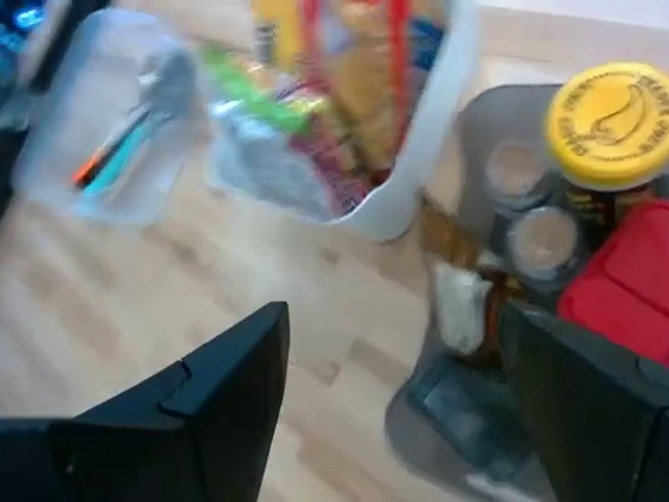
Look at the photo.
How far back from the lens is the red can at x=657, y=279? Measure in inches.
6.7 inches

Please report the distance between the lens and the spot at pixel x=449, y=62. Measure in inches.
11.3 inches

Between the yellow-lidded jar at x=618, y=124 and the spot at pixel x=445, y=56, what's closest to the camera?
the yellow-lidded jar at x=618, y=124

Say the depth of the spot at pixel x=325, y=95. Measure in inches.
11.0 inches

